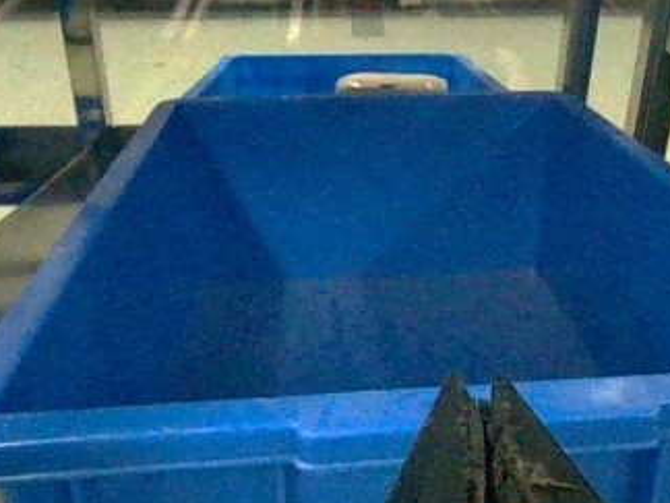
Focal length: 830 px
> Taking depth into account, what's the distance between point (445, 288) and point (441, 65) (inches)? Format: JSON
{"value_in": 19.2}
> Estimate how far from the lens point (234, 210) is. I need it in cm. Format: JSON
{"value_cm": 72.9}
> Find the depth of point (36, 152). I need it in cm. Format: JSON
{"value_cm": 115.3}
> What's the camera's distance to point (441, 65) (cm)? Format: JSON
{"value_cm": 112.1}
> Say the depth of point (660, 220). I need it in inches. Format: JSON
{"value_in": 19.1}
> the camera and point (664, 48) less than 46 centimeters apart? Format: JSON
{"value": false}
